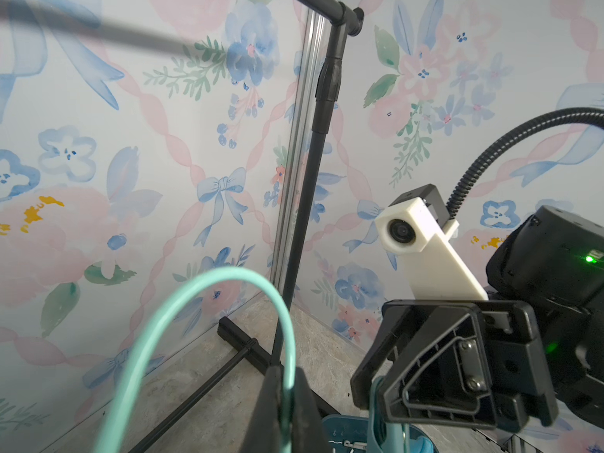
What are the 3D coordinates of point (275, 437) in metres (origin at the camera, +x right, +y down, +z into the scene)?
(-0.007, 0.049, 0.064)

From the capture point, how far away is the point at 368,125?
2.118 ft

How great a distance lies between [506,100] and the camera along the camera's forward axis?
50.0 centimetres

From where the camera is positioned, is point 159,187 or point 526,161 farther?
point 526,161

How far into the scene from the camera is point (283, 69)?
24.74 inches

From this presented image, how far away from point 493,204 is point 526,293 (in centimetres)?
40.7

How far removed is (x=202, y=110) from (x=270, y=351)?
1.900ft

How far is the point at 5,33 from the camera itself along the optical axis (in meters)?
0.26

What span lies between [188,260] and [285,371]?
0.57 metres

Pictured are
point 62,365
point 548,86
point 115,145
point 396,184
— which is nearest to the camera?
point 115,145

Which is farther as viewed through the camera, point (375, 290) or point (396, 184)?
point (375, 290)

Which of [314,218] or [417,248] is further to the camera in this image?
[314,218]

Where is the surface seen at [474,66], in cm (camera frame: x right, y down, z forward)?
(32.0, -28.0, 51.3)

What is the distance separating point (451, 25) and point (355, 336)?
76.4 centimetres

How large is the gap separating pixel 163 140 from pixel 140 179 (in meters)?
0.07

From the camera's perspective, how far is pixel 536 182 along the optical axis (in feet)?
1.66

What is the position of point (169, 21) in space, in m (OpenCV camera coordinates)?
(-0.206, -0.295, 0.392)

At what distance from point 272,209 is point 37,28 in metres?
0.58

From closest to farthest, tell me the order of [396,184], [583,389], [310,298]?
[583,389] → [396,184] → [310,298]

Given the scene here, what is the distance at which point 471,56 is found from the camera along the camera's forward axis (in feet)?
1.68

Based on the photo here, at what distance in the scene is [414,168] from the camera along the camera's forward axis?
61.5cm

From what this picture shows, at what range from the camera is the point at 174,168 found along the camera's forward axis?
483 millimetres

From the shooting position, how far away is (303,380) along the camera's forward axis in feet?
0.28
